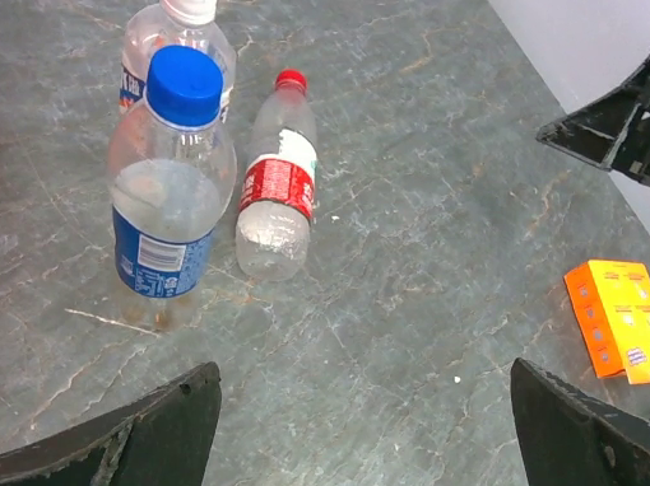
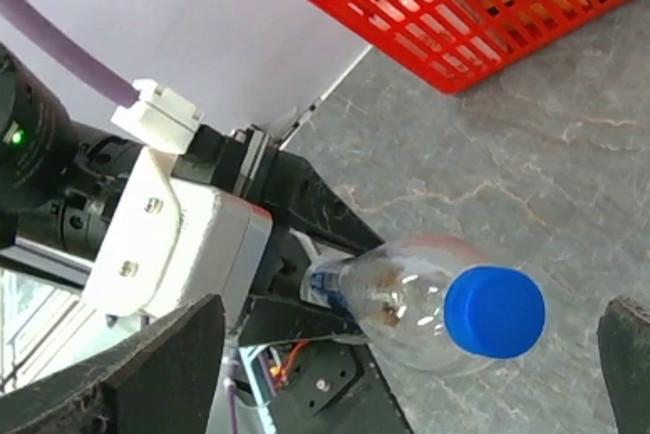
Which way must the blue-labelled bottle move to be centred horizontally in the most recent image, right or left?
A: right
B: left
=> B: left
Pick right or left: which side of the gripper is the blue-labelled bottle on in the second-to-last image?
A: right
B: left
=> B: left
